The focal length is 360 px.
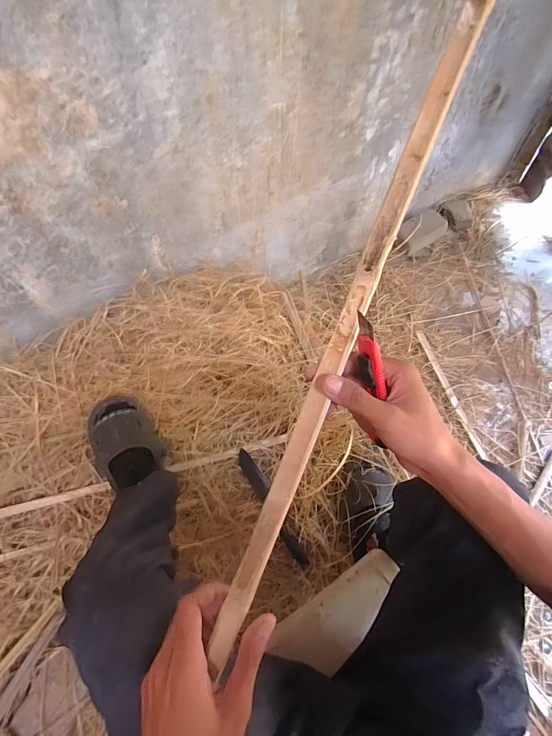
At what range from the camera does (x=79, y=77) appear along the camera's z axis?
23.34 inches

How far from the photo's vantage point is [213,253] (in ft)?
3.139

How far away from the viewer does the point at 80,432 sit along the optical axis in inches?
33.64

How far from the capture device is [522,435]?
0.946 m

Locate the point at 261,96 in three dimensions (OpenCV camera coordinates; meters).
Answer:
(-0.021, -0.522, 0.750)

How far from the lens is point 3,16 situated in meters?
0.514

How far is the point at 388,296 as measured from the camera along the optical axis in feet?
3.816

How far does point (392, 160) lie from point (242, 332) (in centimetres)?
68.7

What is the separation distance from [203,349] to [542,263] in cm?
127.4

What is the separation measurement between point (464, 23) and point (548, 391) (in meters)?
1.048

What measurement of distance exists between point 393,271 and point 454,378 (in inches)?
16.79

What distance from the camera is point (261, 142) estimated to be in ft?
2.693

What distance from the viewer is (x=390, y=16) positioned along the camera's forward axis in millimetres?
777

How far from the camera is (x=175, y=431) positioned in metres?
0.876

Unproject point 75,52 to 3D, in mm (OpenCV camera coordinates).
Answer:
(-275, -436, 570)

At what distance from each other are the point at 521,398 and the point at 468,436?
0.242m

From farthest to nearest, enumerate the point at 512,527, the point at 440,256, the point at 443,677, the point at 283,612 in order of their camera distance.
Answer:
the point at 440,256
the point at 283,612
the point at 443,677
the point at 512,527

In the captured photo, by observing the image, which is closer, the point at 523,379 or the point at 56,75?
the point at 56,75

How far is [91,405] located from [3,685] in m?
0.569

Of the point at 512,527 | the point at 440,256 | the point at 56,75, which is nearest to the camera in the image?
the point at 512,527

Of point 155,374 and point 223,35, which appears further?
point 155,374

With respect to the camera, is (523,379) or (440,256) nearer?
(523,379)

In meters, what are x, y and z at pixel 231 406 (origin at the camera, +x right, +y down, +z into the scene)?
(-0.107, 0.105, 0.907)
